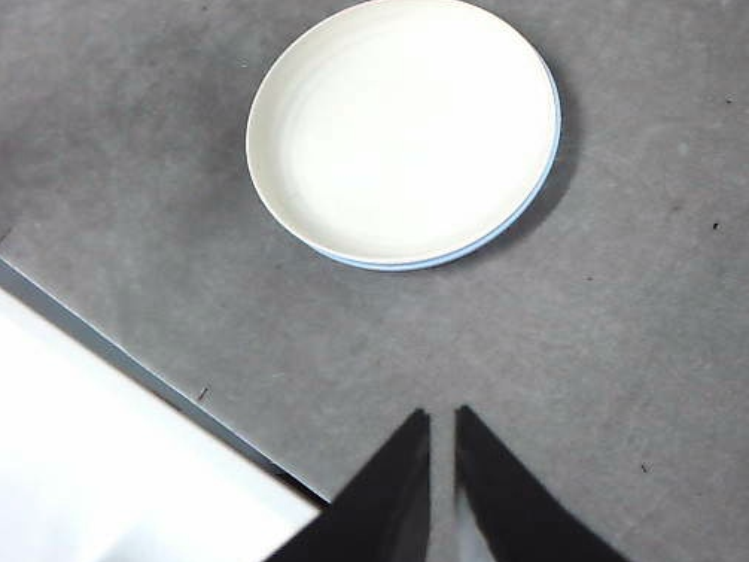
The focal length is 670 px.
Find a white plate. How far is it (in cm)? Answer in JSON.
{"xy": [402, 136], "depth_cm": 45.8}
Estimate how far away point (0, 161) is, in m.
0.532
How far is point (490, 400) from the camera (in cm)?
38.6
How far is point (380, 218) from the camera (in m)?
0.437
